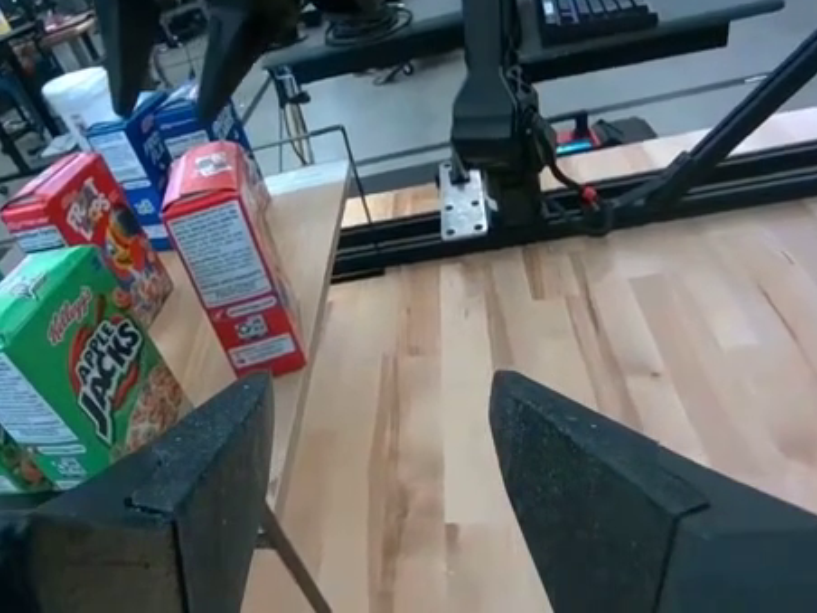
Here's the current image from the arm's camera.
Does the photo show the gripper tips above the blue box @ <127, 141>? no
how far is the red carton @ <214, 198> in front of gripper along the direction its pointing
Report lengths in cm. 18.9
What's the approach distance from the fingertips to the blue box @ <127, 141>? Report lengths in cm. 38.0
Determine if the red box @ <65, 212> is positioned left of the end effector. yes
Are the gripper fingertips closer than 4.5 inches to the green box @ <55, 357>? no
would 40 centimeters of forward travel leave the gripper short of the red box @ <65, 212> no
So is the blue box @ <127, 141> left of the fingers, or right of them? left
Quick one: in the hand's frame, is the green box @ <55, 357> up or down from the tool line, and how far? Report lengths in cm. down by 5.8
